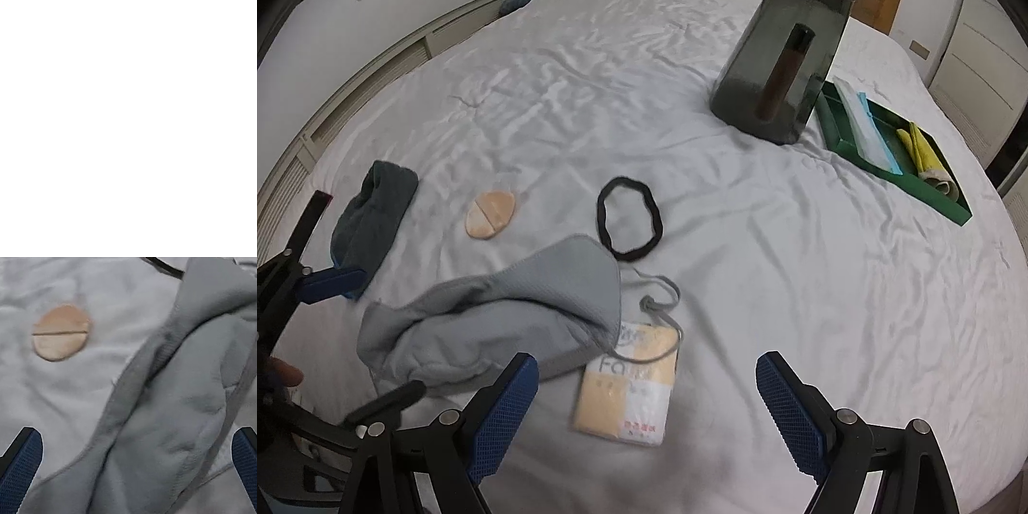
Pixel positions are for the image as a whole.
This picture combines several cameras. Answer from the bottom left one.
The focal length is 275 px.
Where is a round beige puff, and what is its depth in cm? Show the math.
Location: (62, 339)
Endpoints: (33, 350), (88, 316)
Apparent size = √((88 - 33)² + (350 - 316)²) = 65 px
Real size ≈ 5.5 cm
Depth = focal length · real size / apparent size = 275 · 5.5 / 65 = 23.3 cm
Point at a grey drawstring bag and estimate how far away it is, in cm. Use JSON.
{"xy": [168, 410], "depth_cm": 15.0}
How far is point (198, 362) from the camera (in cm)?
15.8
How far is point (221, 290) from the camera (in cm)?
17.3
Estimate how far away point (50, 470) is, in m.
0.171
